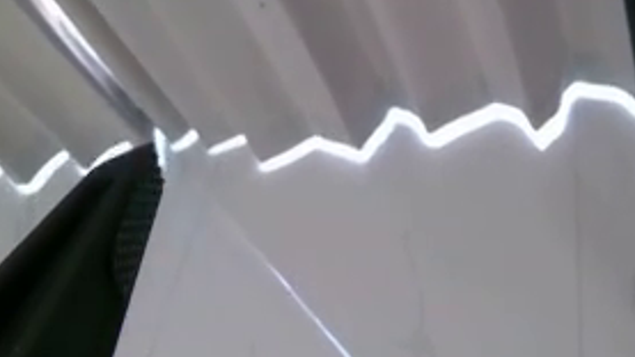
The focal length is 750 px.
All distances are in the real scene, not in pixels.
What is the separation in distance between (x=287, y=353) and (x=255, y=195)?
37.2 centimetres

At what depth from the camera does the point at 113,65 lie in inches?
58.96

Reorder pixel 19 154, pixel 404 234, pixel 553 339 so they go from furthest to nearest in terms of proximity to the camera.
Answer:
pixel 19 154
pixel 404 234
pixel 553 339

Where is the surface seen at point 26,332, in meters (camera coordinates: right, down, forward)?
(-0.059, 0.032, 0.158)

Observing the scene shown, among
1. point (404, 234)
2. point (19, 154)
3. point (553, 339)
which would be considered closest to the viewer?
point (553, 339)

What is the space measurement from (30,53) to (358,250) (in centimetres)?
76.2

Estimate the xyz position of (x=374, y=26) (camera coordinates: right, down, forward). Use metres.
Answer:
(0.104, -0.268, 1.309)

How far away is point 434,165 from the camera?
1380 millimetres

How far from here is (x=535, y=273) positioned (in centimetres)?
116.2

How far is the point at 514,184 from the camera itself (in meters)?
1.288

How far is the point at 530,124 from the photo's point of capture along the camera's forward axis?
1341mm

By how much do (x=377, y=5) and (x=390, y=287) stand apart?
481 mm

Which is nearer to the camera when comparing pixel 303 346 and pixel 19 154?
pixel 303 346

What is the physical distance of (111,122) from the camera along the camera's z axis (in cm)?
166.3

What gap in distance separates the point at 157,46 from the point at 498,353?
0.832m

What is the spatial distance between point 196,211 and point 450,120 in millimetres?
556

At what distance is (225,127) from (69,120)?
1.232 feet

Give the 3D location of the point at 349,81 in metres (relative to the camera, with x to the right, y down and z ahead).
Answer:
(0.064, -0.183, 1.405)

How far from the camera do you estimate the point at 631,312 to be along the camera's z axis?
3.466 ft

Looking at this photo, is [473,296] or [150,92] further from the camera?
[150,92]

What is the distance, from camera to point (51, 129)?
1.696m

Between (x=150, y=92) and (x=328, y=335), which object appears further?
(x=150, y=92)

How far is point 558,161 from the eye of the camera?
1.280 meters
